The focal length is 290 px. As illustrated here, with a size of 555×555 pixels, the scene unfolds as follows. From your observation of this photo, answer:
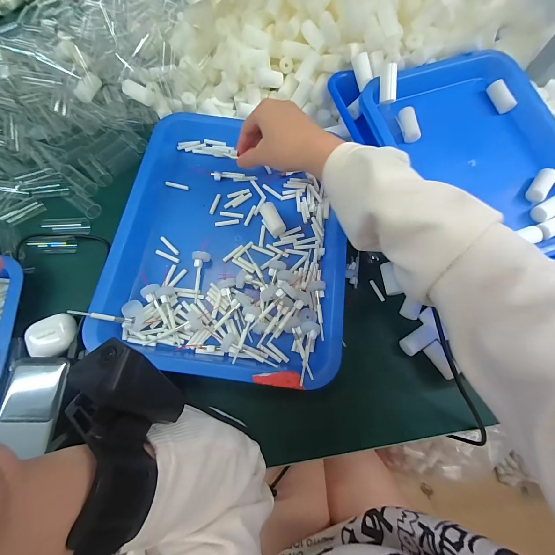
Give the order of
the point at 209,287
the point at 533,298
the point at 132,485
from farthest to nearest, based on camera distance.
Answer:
the point at 209,287
the point at 533,298
the point at 132,485

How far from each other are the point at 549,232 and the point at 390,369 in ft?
0.797

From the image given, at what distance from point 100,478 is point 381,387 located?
311mm

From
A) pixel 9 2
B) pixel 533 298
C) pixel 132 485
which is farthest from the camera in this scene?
pixel 9 2

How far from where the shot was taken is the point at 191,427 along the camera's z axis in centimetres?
20.1

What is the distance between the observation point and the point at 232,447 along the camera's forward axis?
226 millimetres

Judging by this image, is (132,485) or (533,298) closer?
(132,485)

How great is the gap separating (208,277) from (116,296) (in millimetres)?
100

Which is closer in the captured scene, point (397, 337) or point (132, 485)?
point (132, 485)

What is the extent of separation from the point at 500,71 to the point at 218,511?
58.8cm

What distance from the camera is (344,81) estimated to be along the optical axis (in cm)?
39.0

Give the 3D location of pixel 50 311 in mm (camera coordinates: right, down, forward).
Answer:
(-273, 41, 347)

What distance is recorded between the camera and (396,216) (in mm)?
221

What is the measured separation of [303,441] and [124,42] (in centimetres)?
61.6

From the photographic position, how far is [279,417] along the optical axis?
0.349 meters

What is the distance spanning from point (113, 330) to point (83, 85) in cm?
34.2

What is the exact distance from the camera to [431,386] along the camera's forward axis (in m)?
0.334

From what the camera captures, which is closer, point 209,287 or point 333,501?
point 209,287

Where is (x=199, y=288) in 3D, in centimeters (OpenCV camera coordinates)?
(-9.1, 1.2, 33.9)

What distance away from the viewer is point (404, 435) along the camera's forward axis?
1.107ft

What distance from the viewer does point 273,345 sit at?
0.321 metres

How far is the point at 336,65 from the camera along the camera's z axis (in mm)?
399

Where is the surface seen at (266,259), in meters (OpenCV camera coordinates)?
(-0.014, -0.022, 0.358)
